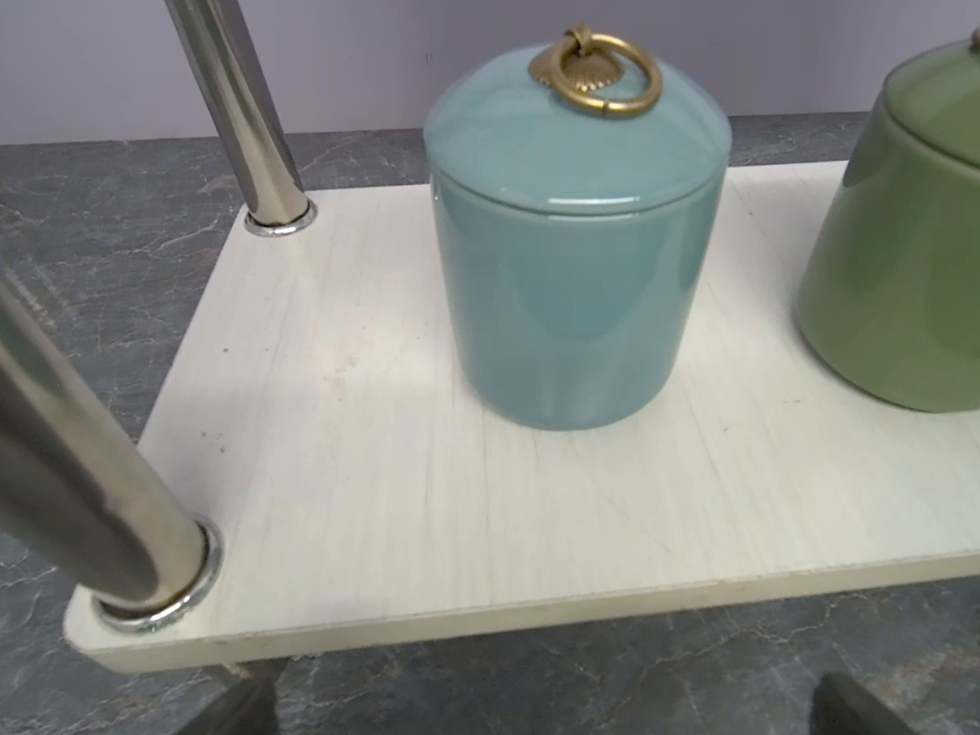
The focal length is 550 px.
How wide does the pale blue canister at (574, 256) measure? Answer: approx. 6.8 centimetres
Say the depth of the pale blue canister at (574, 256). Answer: approx. 12.2 centimetres
